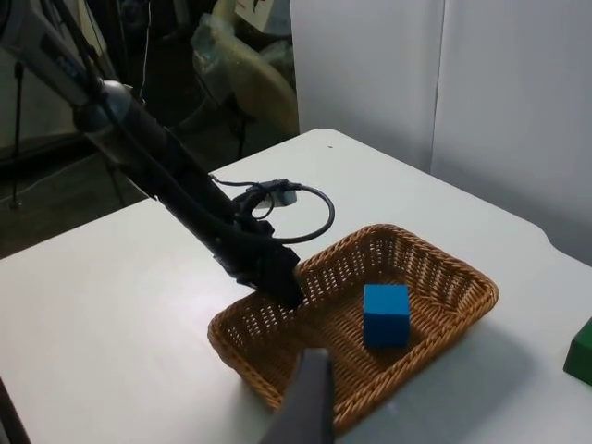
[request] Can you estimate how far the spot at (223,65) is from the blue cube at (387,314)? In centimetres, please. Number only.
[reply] 171.4
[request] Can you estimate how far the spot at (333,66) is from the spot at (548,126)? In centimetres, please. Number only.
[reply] 48.3
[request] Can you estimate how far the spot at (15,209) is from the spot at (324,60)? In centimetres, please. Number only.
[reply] 189.0
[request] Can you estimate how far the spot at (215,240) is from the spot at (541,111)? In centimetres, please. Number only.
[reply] 52.6
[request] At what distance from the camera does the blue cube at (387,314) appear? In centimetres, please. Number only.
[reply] 61.9
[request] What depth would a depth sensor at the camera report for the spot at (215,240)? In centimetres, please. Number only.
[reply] 57.3
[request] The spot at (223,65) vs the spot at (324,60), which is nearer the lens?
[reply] spot at (324,60)
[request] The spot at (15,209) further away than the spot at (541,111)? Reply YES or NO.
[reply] YES
